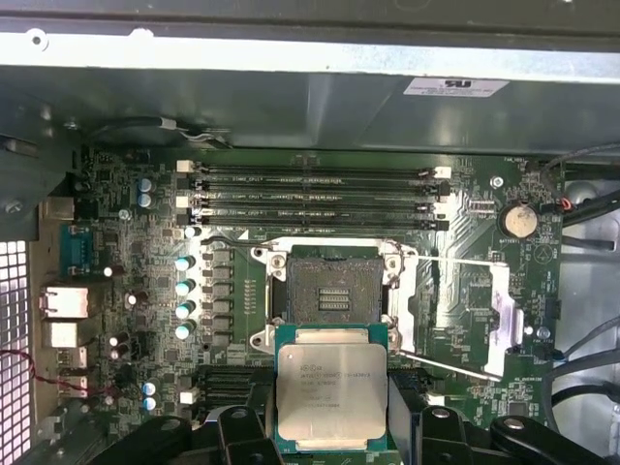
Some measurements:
The camera sees the point at (x=369, y=36) at a depth of 3.3 inches.
The camera sees the cpu at pixel (x=331, y=391) at a depth of 5.6 inches.
The camera sees the open socket at pixel (x=329, y=285) at a depth of 9.2 inches.
The camera sees the point at (x=267, y=97) at a depth of 5.5 inches.
The camera sees the point at (x=359, y=325) at a depth of 6.0 inches.
The camera sees the point at (x=258, y=232) at a depth of 9.2 inches.
Between the point at (x=56, y=386) and the point at (x=342, y=421), the object deeper in the scene is the point at (x=56, y=386).
In camera coordinates, the point at (x=46, y=118) has a depth of 6.4 inches.
